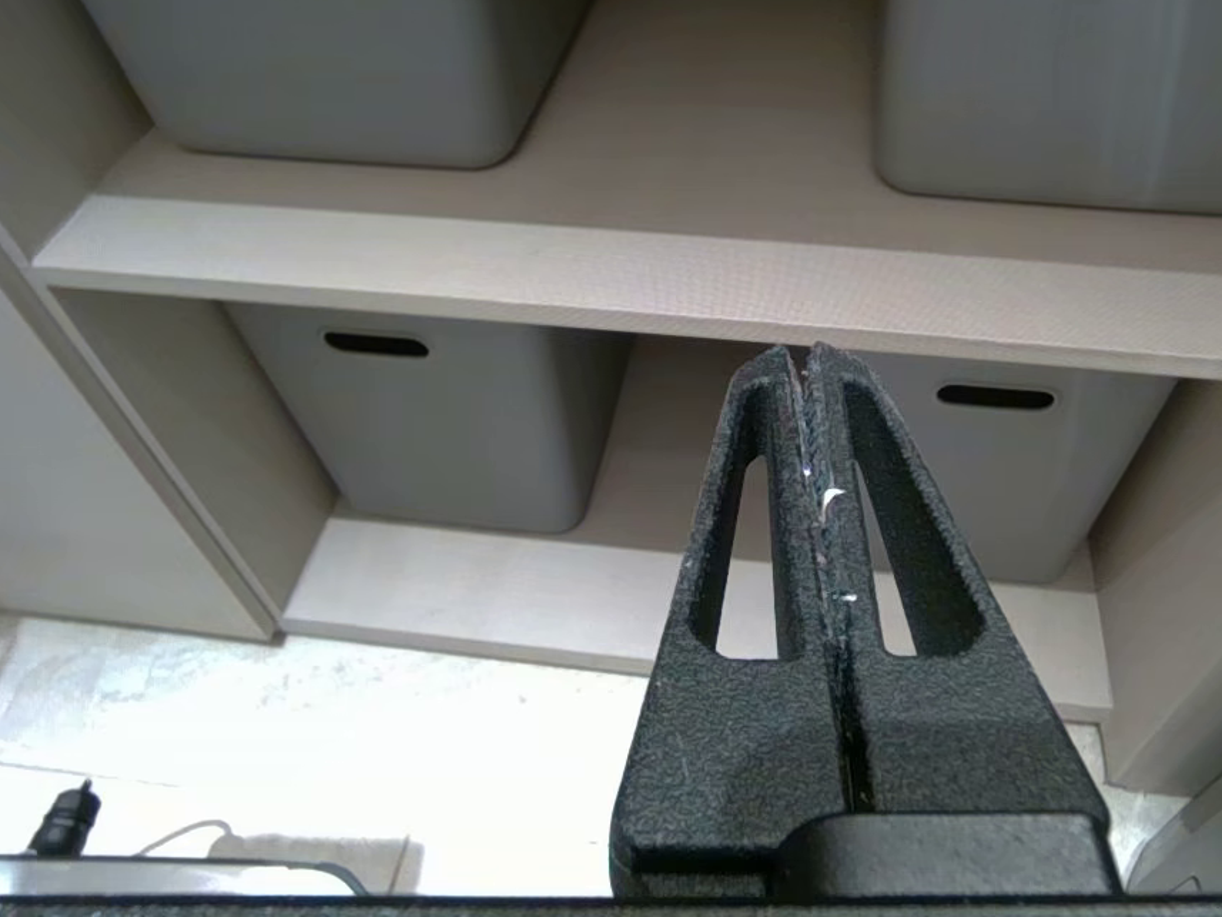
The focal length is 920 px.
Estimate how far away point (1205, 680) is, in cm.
62.3
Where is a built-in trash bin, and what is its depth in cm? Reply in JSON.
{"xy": [338, 27], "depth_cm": 49.0}
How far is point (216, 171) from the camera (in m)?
0.56
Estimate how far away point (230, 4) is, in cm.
48.4
